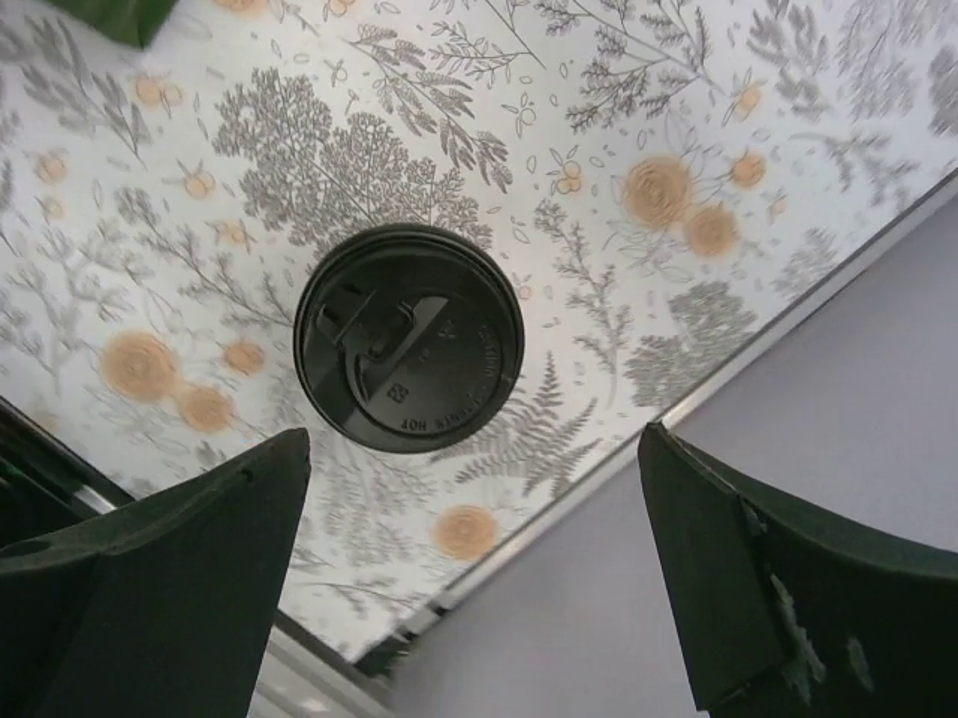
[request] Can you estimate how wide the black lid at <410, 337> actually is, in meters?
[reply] I'd put it at 0.085 meters.
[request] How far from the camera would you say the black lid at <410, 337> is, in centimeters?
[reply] Around 21.6 centimeters.
